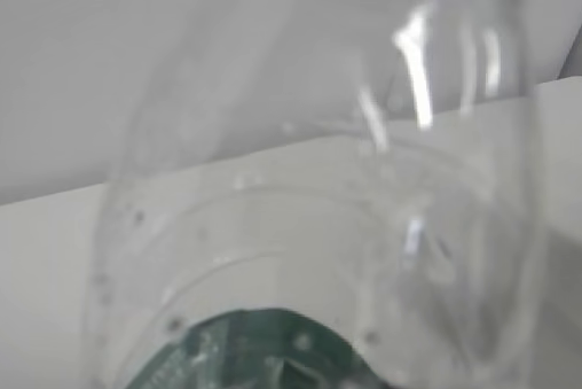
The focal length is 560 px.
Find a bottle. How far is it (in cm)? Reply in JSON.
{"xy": [312, 303], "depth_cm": 25.2}
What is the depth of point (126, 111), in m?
0.312
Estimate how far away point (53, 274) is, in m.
0.240
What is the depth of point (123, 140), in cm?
32.1
